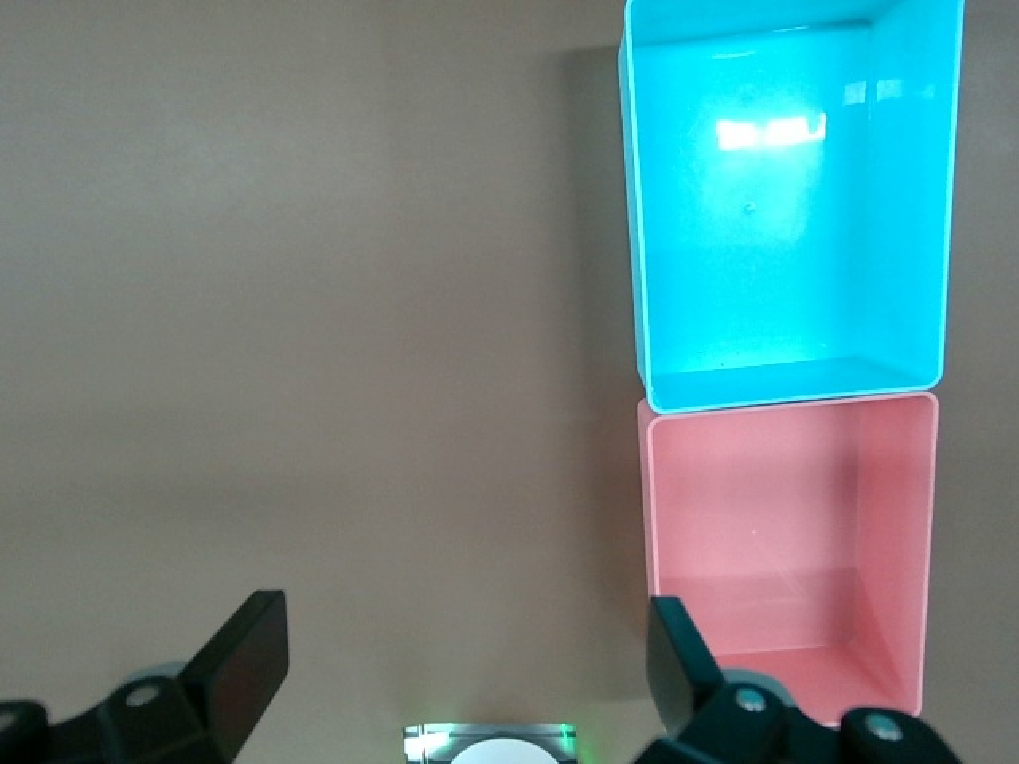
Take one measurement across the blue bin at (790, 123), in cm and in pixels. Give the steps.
Actual size ≈ 24.4 cm
Opposite edges: (629, 206), (949, 206)
Size in the image = 949 − 629 = 320 px
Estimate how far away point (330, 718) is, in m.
0.69
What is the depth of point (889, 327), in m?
0.55
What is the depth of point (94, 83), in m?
0.55
